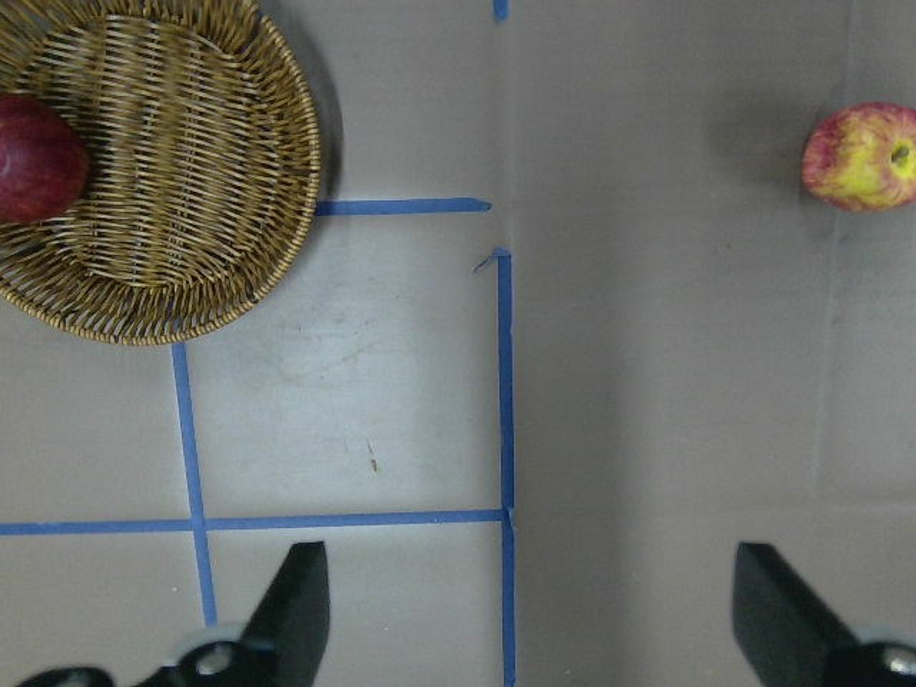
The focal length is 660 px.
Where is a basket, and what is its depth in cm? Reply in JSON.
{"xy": [216, 215], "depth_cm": 45.5}
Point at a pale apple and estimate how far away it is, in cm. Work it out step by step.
Position in the image: (860, 156)
Edges: (858, 105), (858, 211)
Size in pixels = 211 - 105 = 106 px
Physical size ≈ 6.5 cm
Depth = focal length · physical size / size in pixels = 660 · 6.5 / 106 = 40.5 cm
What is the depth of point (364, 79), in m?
0.45
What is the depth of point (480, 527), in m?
0.51
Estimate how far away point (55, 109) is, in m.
0.44
